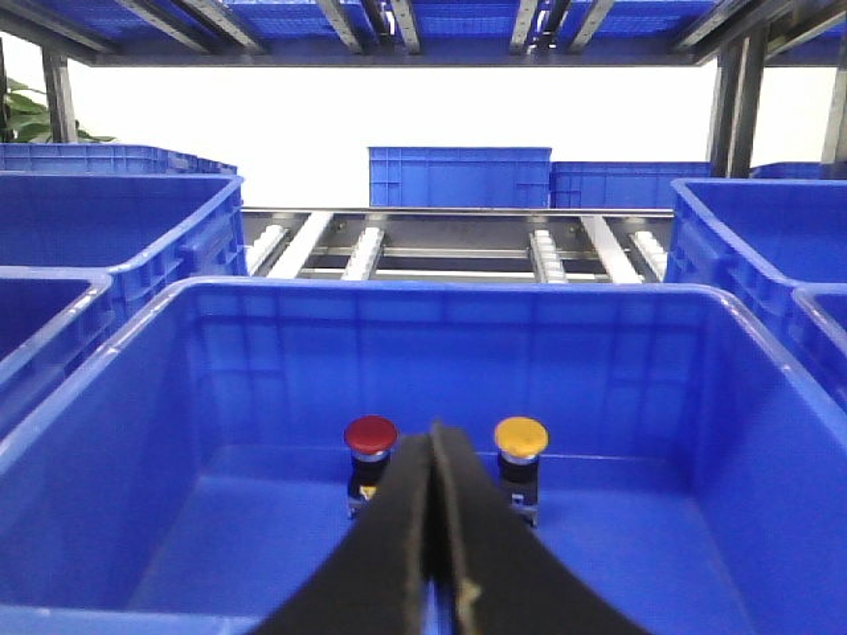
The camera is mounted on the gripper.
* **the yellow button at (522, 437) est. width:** 3.9 cm
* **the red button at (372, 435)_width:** 3.9 cm
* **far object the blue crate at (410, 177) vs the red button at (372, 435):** the blue crate
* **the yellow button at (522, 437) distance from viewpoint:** 46.8 cm
